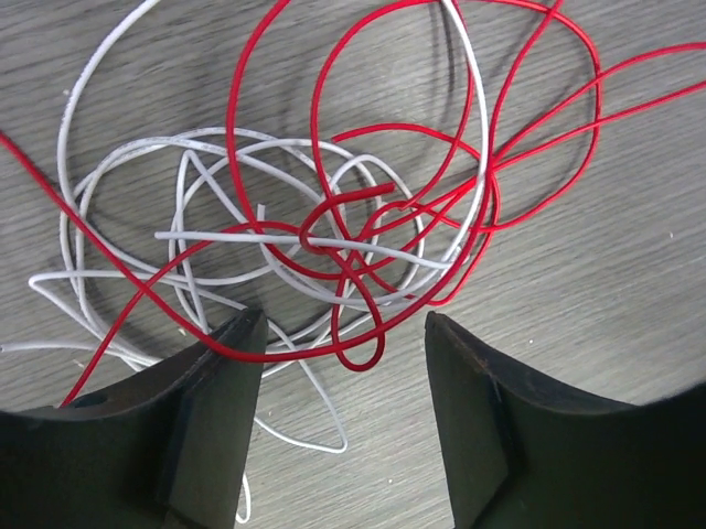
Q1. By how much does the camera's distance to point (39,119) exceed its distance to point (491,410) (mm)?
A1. 34 mm.

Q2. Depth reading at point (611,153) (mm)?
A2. 161 mm.

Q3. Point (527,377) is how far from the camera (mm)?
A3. 87 mm.

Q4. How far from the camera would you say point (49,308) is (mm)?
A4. 133 mm.

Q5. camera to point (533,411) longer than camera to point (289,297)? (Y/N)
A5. N.

